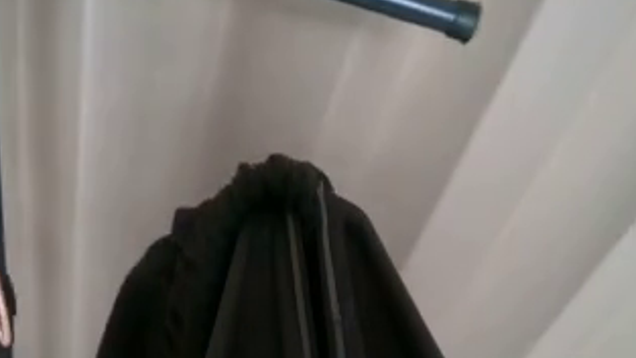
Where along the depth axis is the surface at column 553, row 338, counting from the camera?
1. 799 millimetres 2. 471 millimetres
1.
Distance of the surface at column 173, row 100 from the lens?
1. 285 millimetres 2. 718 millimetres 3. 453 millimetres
2.
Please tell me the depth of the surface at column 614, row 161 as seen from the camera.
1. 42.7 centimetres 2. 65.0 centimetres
2.
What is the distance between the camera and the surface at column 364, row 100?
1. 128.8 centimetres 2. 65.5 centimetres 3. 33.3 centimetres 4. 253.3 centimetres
2.
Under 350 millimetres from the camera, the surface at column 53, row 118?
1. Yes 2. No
2.
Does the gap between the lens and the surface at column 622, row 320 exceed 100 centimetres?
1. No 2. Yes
1.
